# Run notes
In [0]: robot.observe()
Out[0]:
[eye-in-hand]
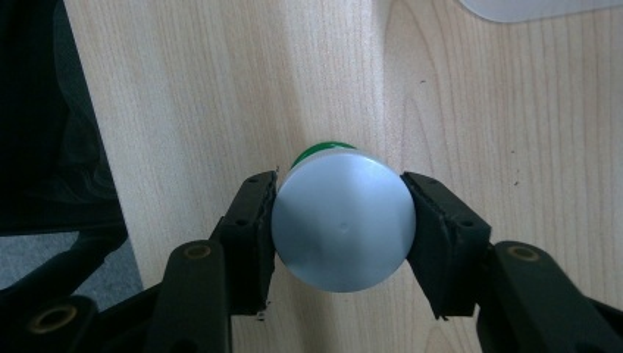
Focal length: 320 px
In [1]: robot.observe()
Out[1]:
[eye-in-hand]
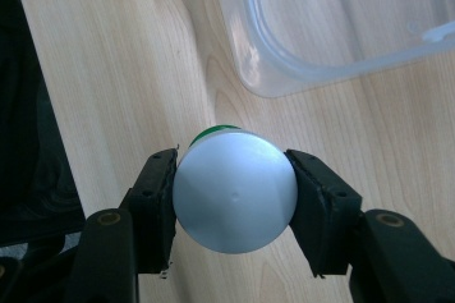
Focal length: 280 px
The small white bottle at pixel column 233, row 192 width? 1.5 inches
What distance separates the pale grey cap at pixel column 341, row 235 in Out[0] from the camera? 3.3 inches
